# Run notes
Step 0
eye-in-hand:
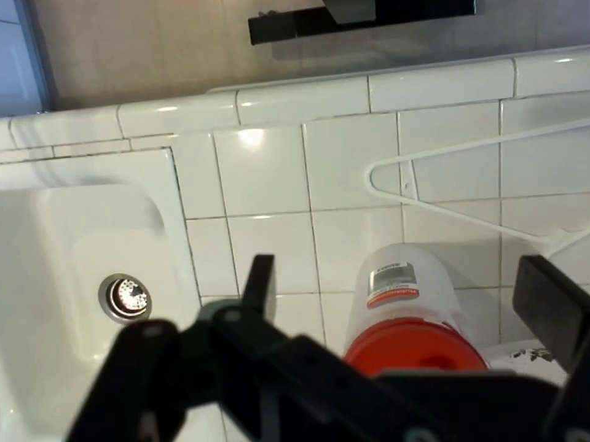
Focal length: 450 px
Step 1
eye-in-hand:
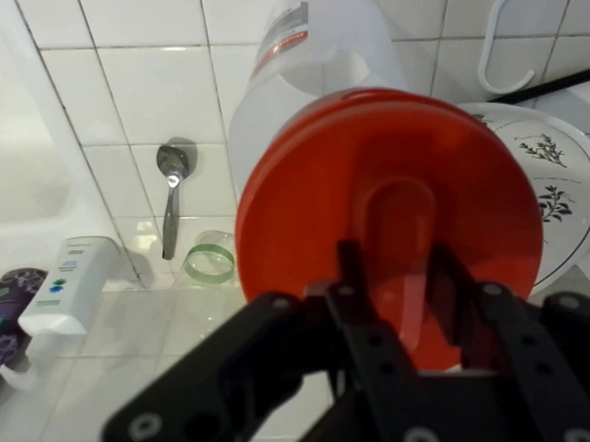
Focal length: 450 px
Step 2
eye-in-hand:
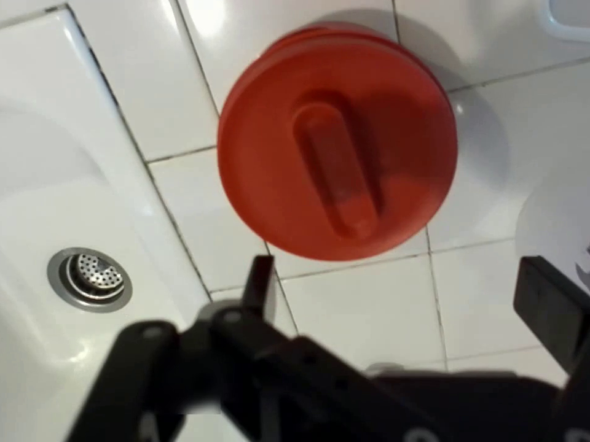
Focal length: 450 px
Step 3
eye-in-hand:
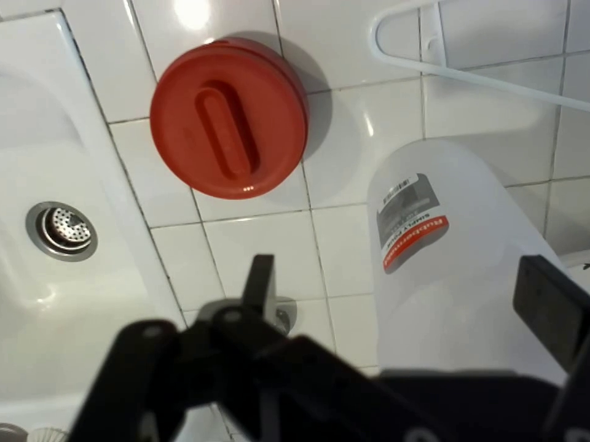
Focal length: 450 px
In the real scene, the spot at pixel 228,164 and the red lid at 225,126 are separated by 3.2 centimetres, point to point.
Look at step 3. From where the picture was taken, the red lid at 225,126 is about 32.6 centimetres away.
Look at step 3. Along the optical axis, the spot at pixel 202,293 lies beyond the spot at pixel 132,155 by 8.2 centimetres.
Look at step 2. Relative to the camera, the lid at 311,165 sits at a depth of 20.4 centimetres.
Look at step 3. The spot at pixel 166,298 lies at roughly 51.9 centimetres from the camera.
